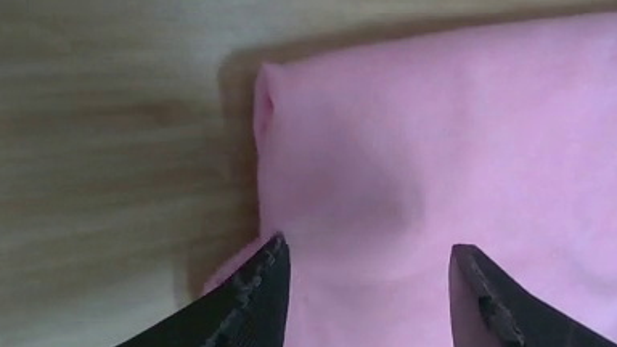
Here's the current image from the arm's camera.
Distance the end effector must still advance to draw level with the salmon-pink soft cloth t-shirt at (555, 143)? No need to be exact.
5 cm.
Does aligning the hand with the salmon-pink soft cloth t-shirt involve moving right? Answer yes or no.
Yes.
